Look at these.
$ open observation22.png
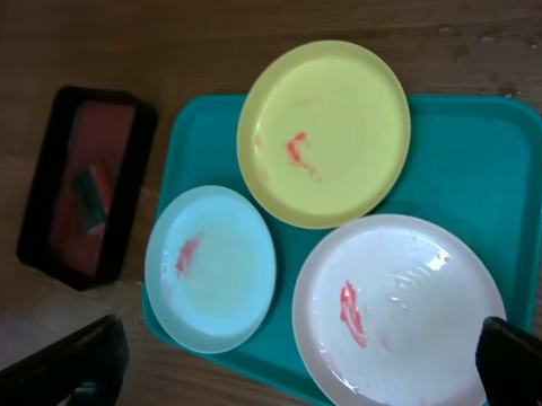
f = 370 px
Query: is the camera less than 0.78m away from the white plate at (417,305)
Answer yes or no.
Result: yes
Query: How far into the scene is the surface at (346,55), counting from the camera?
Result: about 0.355m
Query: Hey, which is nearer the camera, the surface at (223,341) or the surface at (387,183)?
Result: the surface at (387,183)
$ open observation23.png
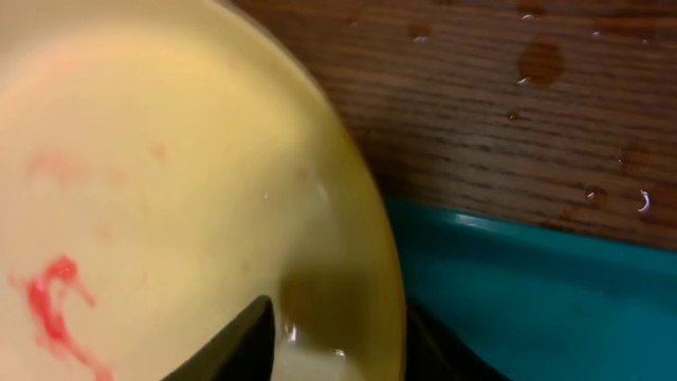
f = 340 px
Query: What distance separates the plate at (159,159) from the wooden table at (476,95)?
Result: about 0.103m
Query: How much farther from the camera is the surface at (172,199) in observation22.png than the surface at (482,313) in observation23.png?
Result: 0.376m
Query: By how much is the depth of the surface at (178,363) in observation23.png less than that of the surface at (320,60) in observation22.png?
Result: 0.259m
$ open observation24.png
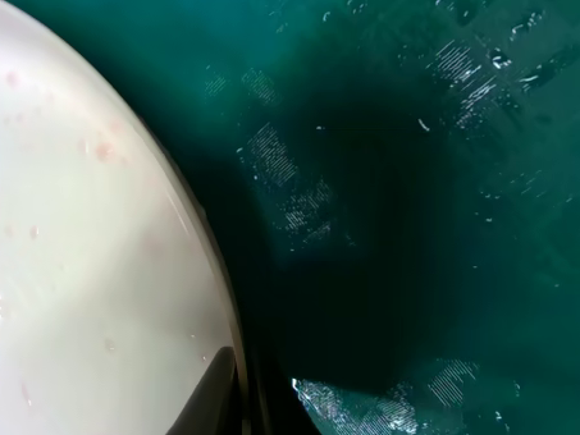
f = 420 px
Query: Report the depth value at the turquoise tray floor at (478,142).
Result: about 0.085m
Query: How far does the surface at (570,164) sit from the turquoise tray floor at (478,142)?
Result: about 0.016m
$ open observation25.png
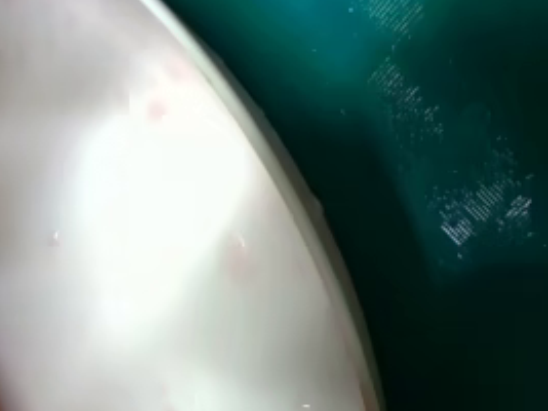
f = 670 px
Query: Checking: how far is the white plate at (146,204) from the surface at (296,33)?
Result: about 0.035m
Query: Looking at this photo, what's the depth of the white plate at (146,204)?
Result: about 0.106m
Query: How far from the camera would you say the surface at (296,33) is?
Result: about 0.095m
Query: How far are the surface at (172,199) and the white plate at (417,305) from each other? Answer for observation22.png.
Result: about 0.320m
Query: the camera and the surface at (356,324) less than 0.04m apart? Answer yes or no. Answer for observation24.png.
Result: no
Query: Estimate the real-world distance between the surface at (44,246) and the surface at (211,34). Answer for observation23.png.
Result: about 0.092m
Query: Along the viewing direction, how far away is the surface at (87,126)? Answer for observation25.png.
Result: about 0.109m
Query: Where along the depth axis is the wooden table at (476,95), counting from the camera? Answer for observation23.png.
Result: about 0.111m
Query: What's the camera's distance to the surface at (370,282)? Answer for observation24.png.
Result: about 0.094m
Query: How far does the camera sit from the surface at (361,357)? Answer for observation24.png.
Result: about 0.097m
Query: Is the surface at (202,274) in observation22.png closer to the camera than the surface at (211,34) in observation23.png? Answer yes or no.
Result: no
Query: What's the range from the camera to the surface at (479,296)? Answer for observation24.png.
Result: about 0.090m
